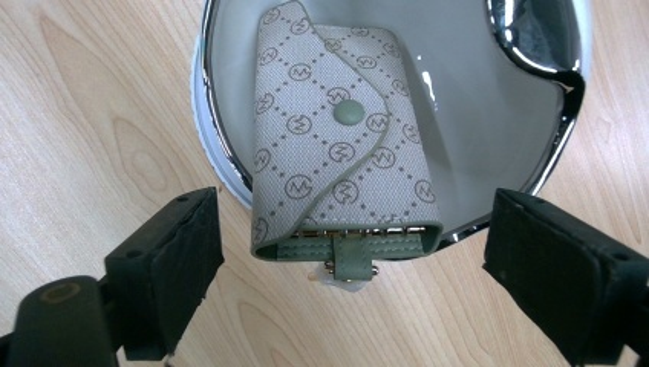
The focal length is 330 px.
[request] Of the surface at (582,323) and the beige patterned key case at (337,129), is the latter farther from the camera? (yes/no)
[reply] Yes
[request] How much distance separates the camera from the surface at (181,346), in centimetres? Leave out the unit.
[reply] 20.0
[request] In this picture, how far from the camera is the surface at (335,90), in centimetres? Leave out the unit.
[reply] 11.9
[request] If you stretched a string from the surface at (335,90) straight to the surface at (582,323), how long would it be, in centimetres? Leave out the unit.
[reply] 9.4
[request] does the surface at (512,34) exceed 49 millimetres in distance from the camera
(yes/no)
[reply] Yes
